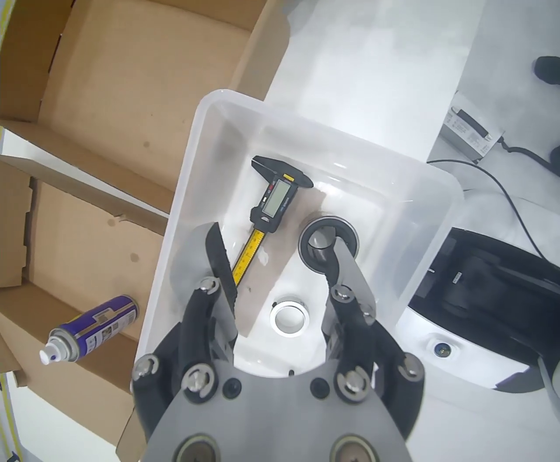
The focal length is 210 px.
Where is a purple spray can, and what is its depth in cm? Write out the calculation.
Position in the image: (89, 329)
Edge pixels: (79, 315), (97, 347)
Size in the image = √((97 - 79)² + (347 - 315)²) = 37 px
Physical size ≈ 4.3 cm
Depth = focal length × physical size / size in the image = 210 × 4.3 / 37 = 24.4 cm
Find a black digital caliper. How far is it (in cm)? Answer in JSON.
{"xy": [274, 202], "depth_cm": 23.1}
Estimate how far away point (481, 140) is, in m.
0.72
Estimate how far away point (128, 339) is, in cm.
30.8
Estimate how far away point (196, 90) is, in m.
0.24
